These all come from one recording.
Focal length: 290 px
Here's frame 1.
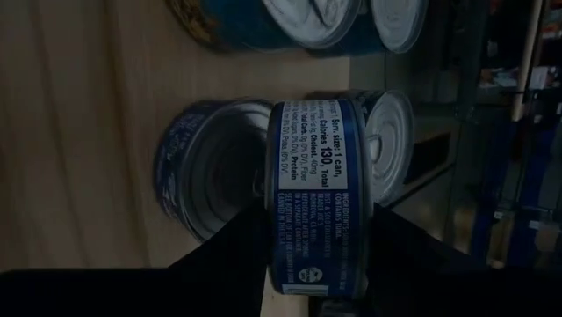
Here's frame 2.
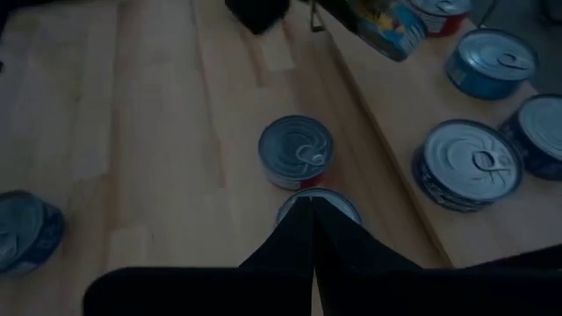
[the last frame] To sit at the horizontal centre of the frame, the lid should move left.
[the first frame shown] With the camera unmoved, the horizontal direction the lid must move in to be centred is left.
